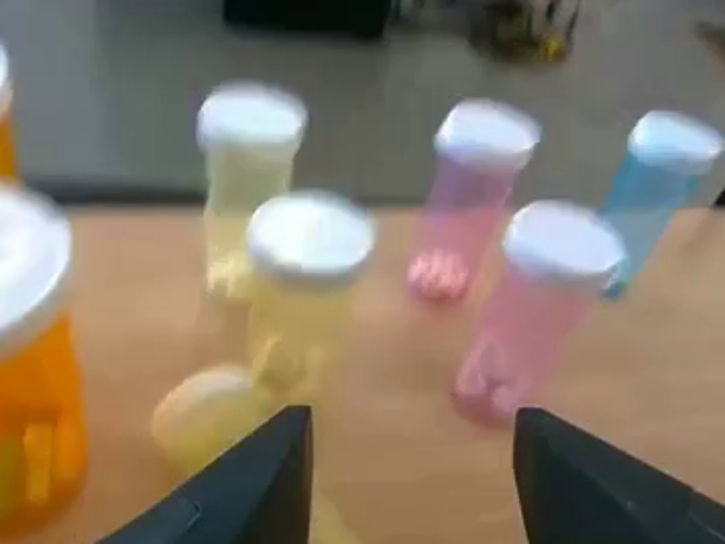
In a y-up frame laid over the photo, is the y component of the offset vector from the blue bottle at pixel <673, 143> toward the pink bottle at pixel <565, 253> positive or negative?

negative

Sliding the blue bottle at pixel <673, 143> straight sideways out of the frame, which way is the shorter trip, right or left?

right

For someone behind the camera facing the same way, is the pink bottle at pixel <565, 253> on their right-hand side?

yes

